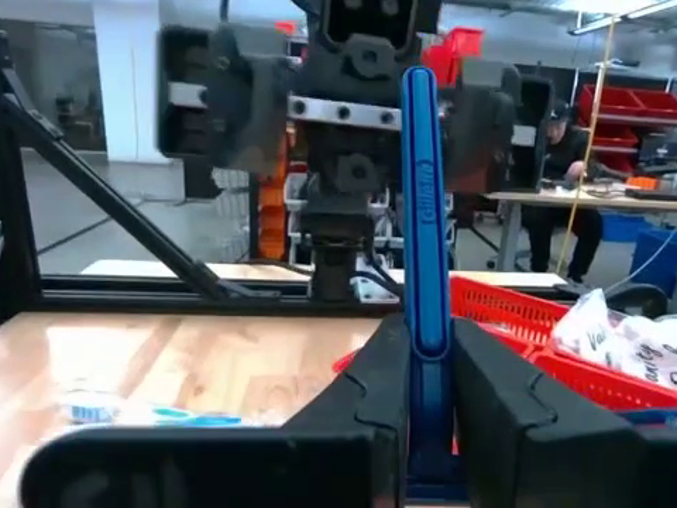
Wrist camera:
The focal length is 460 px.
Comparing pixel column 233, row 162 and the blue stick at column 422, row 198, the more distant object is pixel column 233, row 162.
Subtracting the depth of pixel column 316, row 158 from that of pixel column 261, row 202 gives 2.349 m.
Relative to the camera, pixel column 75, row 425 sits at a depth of 0.366 m.
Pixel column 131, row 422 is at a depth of 0.365 m.
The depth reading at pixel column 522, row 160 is 0.221 m.
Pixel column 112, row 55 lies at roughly 4.660 m from the camera.
